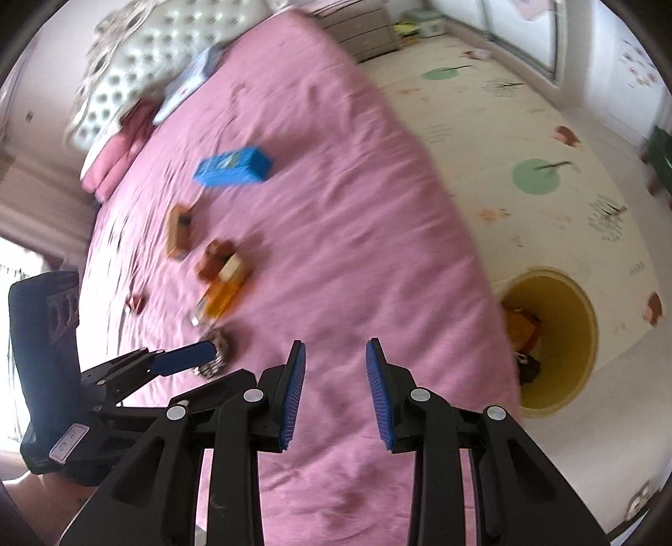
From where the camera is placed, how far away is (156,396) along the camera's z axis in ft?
1.317

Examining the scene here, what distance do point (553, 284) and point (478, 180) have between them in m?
0.499

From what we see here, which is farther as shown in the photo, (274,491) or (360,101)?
(360,101)

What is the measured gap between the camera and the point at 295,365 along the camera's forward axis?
0.102 meters

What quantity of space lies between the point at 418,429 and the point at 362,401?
18.8 cm

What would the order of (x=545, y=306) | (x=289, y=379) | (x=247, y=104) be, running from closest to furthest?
(x=289, y=379) → (x=545, y=306) → (x=247, y=104)

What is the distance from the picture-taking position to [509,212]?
67.6 cm

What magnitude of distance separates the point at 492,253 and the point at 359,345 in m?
0.642

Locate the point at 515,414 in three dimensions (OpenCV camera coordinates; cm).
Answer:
(17.6, 12.9, 18.0)

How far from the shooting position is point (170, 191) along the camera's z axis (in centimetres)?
57.4

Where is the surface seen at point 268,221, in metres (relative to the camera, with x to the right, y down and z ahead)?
(-0.096, -0.089, 0.361)

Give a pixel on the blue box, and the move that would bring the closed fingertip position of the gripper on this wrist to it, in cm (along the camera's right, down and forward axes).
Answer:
[232, 167], offset (-16.8, -22.6, 24.2)

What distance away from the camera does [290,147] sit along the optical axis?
38.8 cm

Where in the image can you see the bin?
(586, 336)

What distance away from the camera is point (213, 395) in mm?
117

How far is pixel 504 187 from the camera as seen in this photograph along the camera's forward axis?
2.287 feet

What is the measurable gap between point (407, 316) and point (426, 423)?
18.8 cm

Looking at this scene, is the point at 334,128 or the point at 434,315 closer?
the point at 434,315

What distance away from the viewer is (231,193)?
42.4 cm
